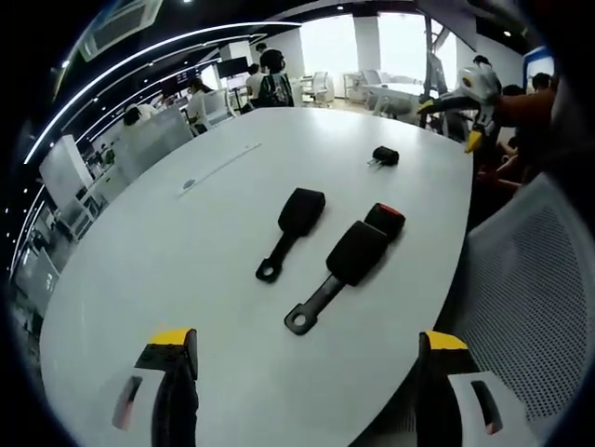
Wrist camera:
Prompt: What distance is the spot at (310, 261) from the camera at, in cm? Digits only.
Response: 25.4

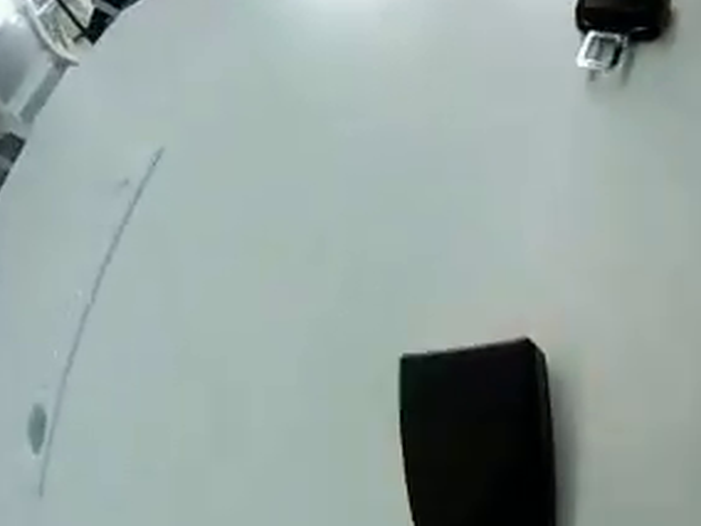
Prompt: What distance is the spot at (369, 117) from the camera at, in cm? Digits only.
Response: 30.0

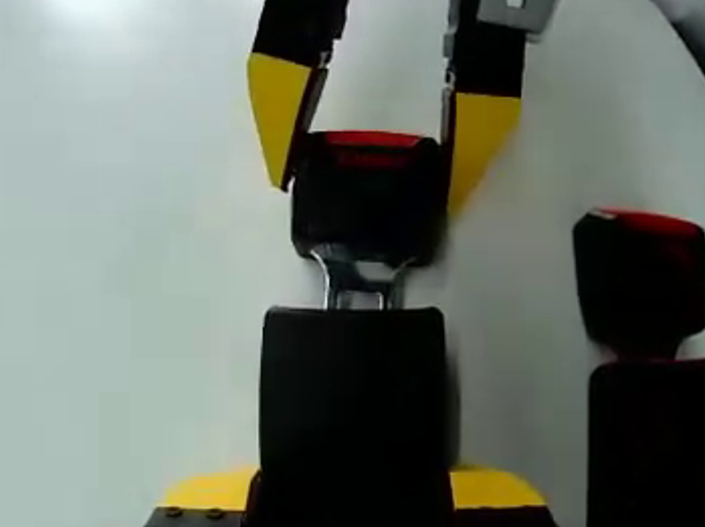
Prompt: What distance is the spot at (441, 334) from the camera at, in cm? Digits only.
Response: 11.6

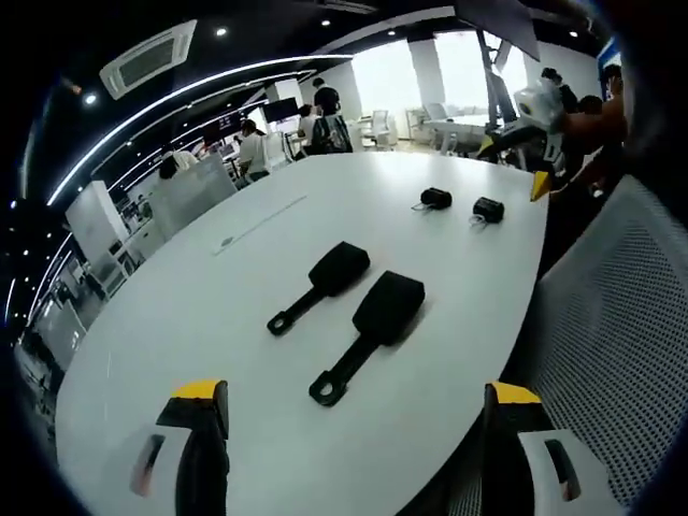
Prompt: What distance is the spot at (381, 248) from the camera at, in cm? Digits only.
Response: 31.6

